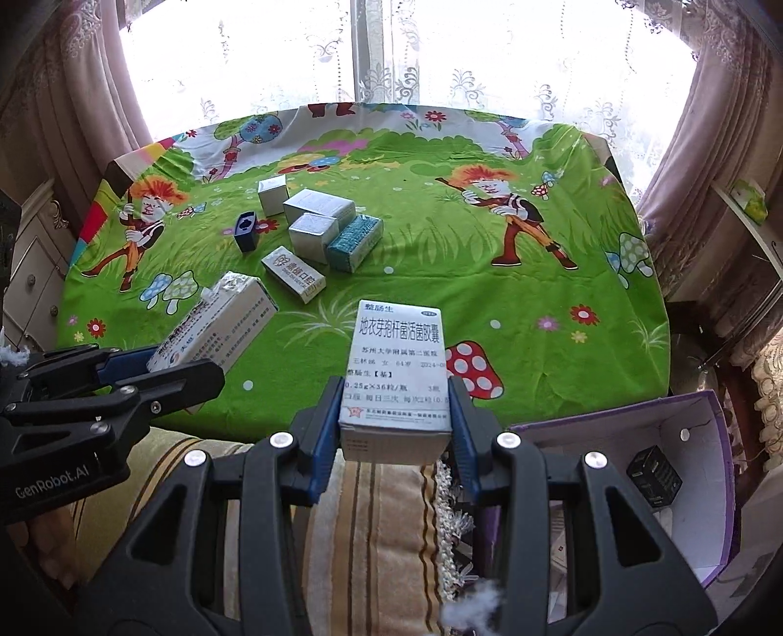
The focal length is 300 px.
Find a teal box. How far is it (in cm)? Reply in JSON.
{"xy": [346, 252], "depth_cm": 28.6}
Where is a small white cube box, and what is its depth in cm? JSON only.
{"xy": [311, 233], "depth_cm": 28.9}
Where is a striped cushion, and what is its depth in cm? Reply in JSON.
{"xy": [365, 546], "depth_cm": 11.7}
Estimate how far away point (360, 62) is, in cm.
53.1
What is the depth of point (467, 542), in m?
0.166
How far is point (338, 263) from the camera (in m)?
0.301
